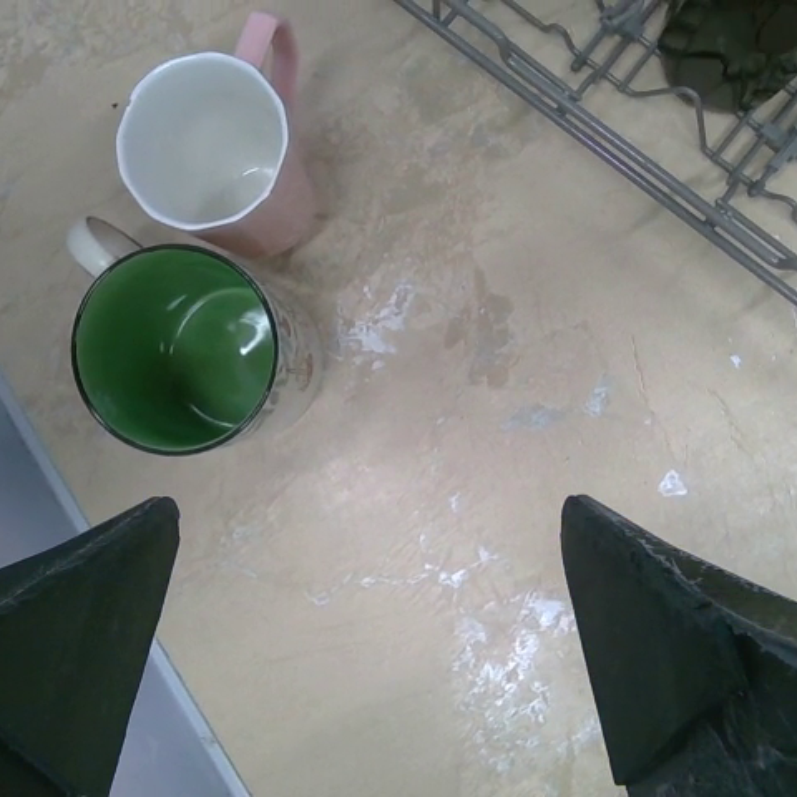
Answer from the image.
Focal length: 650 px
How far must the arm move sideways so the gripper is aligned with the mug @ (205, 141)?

Left 10.0 cm.

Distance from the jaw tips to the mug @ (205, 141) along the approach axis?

26.6 cm.

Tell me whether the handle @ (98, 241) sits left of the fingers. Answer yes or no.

Yes.

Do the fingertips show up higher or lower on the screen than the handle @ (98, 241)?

Lower.

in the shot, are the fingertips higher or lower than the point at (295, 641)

Higher.

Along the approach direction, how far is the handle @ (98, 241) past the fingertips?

20.1 cm.

